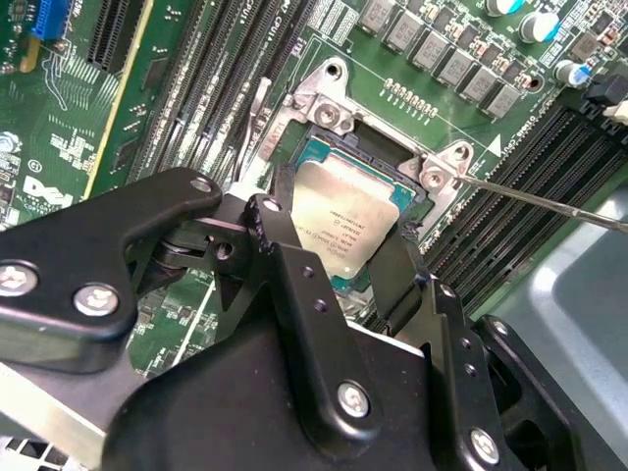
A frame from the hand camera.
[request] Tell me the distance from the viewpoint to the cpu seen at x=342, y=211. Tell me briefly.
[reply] Close to 0.145 metres.
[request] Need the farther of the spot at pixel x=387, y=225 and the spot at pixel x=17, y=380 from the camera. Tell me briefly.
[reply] Looks like the spot at pixel x=387, y=225.
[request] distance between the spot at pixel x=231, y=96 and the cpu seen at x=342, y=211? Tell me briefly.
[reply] About 0.057 metres apart.
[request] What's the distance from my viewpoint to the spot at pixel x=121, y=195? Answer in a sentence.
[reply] I'd estimate 0.084 metres.
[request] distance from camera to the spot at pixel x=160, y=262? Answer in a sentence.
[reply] I'd say 0.097 metres.
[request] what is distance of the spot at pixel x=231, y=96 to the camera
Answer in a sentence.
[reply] That's 0.135 metres.
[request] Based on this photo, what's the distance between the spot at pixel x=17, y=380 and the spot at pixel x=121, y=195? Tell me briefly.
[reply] Roughly 0.042 metres.
